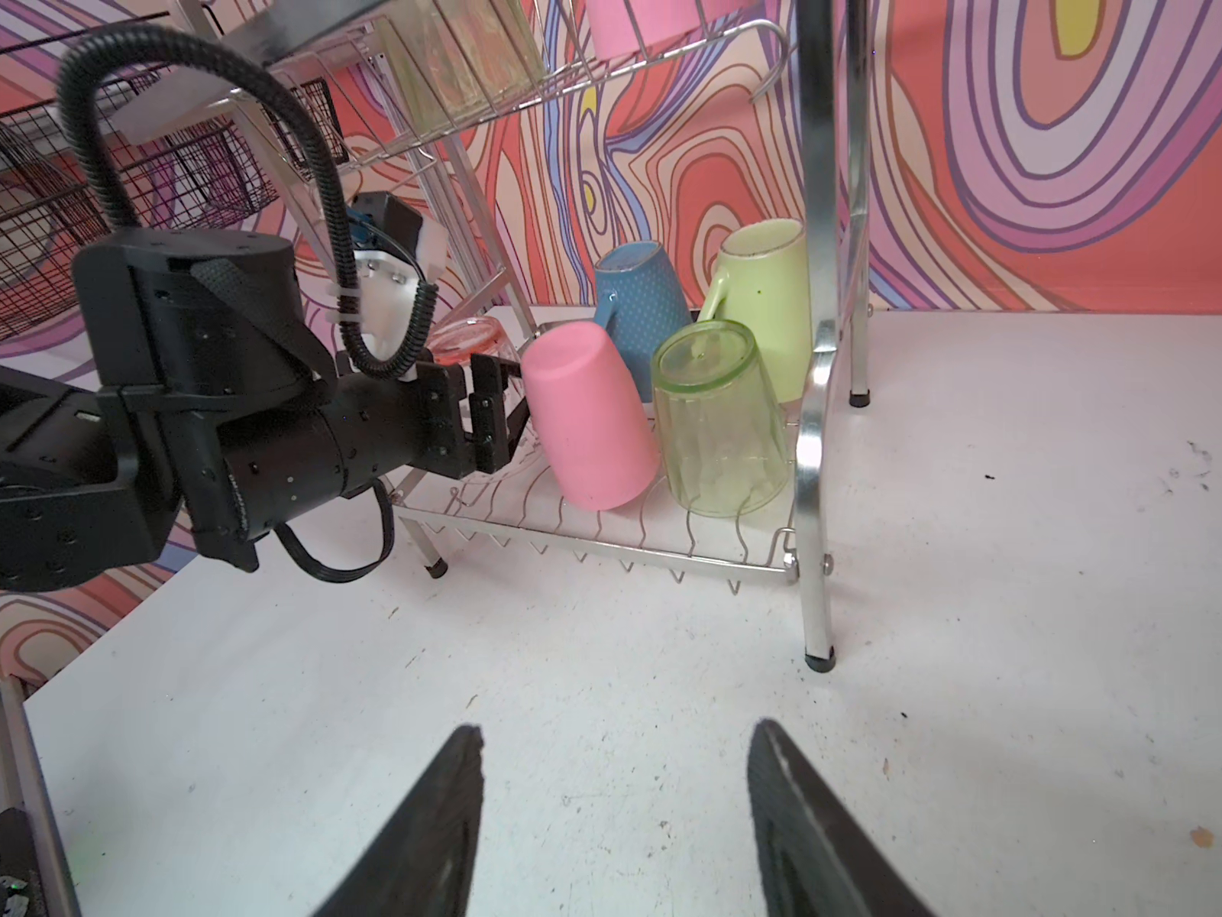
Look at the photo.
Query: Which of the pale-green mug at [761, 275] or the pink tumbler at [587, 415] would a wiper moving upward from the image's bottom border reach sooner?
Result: The pink tumbler.
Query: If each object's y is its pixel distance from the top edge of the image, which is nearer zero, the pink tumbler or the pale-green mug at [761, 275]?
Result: The pale-green mug.
